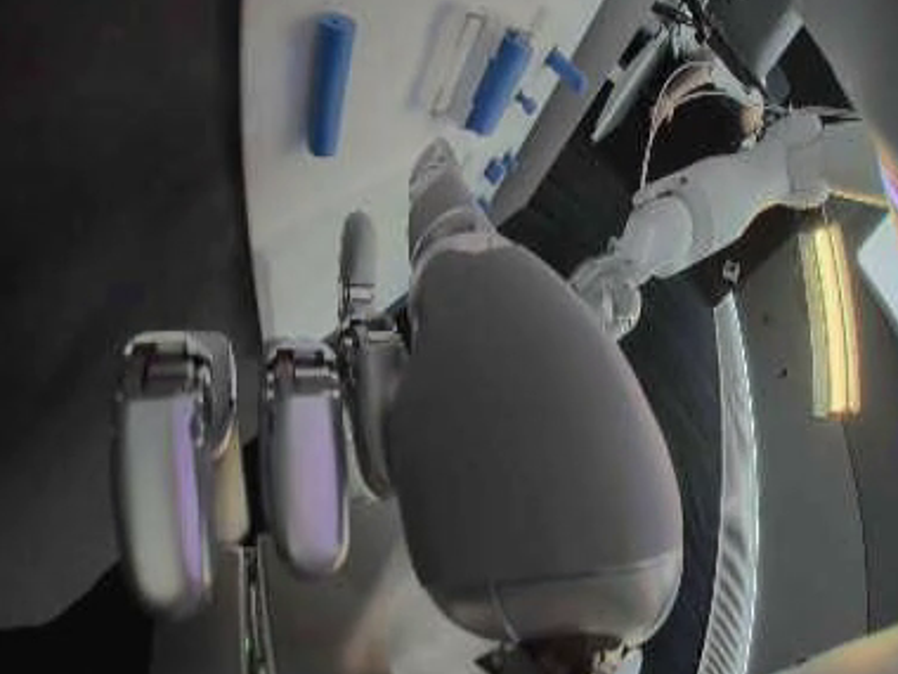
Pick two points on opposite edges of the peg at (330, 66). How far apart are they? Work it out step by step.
Real size ≈ 5.0 cm
Edge pixels: (320, 157), (337, 14)
Apparent size = √((337 − 320)² + (157 − 14)²) = 144 px
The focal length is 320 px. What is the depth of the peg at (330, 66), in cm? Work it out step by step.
Distance from the camera = focal length × real size ÷ apparent size = 320 × 5.0 ÷ 144 = 11.1 cm
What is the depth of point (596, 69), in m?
0.45
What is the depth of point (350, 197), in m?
0.20
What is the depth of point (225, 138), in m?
0.11
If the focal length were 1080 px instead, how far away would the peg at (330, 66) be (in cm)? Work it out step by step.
Distance from the camera = focal length × real size ÷ apparent size = 1080 × 5.0 ÷ 144 = 37.5 cm
